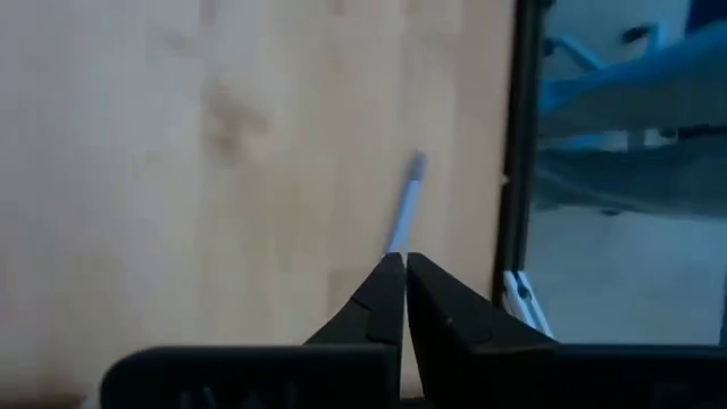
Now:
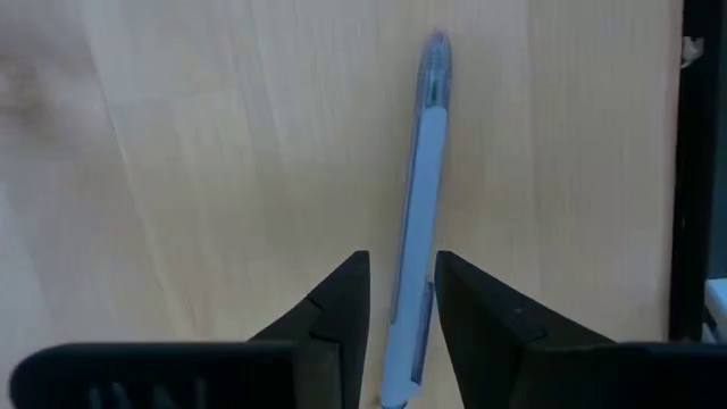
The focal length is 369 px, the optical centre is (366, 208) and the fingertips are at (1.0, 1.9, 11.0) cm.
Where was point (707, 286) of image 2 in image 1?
[504, 273]
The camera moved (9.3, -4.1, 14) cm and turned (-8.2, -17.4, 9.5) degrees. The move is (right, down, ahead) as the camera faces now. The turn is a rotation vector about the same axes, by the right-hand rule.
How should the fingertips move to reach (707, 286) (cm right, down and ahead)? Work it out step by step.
Match in image 1: (504, 273)
Lens distortion: small
With the camera's turn undone = (504, 273) rotated by (8.2, 17.4, -9.5) degrees = (657, 188)
Disparity in y = 188 - 286 = -98 px
Pixels from centre = 188 - 208 = -20 px
Depth = (focal length * move down - pixels from centre * move ahead) / disparity = (369 * (-4.1) - (-20) * 14) / (-98) = (-1512.9 - (-280)) / (-98) = -1232.9 / (-98) = 12.6 cm
Right of the camera ~ 11.8 cm
Down from the camera ~ 2.7 cm
Offset = (right, down, depth) - fingertips = (11.8, 2.7, 12.6) - (1.0, 1.9, 11.0) = (10.8, 0.8, 1.6) cm
Would the fingertips close on that exact spot? no
